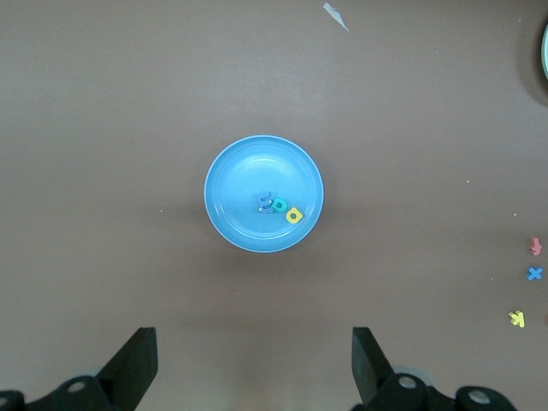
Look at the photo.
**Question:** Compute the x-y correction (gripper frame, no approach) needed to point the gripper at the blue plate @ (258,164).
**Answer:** Left: 2.1 centimetres, up: 10.2 centimetres

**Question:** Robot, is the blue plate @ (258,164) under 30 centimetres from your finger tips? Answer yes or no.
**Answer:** No

